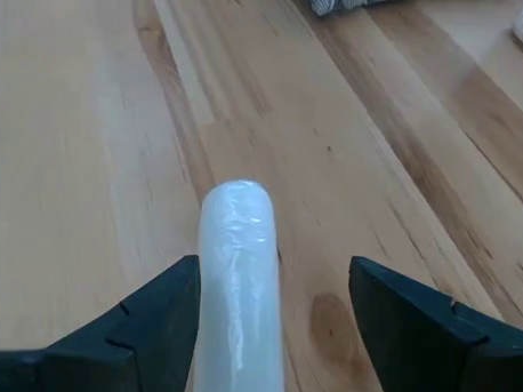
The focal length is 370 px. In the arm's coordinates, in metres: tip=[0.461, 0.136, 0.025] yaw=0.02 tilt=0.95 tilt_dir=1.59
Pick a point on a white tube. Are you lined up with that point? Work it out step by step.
White tube: pixel (239, 303)
Where the gripper would land if lowered straight down: (275, 282)
Offset right in the image ~ -0.011 m
Offset up in the image ~ -0.007 m
Image right, in the arm's axes = (cos(yaw), sin(yaw)) = (cos(0.02), sin(0.02)) = (1.000, 0.020)
Image up, in the arm's axes = (-sin(yaw), cos(yaw)) = (-0.020, 1.000)
Move = offset right * image right + offset up * image up = -0.011 * (1.000, 0.020) + (-0.007) * (-0.020, 1.000) = (-0.011, -0.007) m
Goal = tip + move = (0.461, 0.136) + (-0.011, -0.007) = (0.450, 0.129) m
Distance to move = sqrt((-0.011)**2 + (-0.007)**2) = 0.013 m
Lined up (within 0.02 m)? 0.013 < 0.02, so yes
